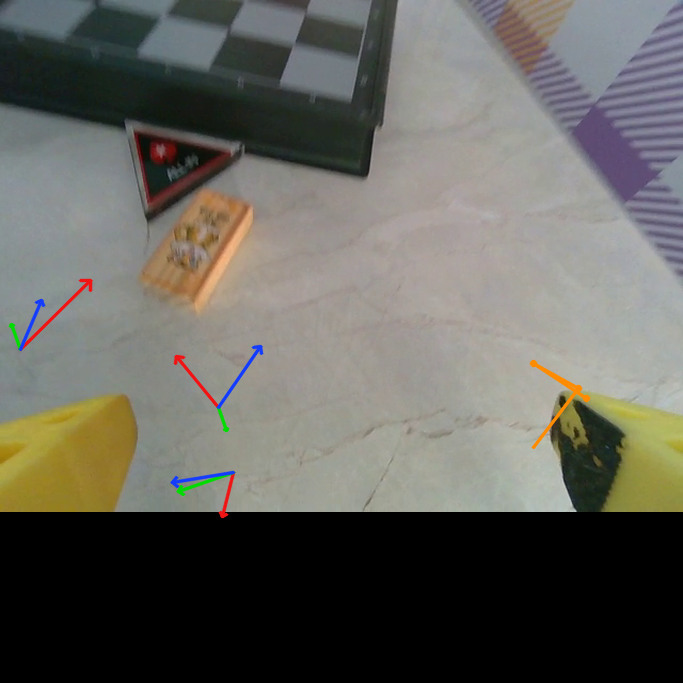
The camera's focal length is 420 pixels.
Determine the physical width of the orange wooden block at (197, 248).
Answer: Close to 3.1 centimetres.
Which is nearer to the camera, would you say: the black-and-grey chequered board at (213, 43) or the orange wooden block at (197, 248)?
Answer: It's the orange wooden block.
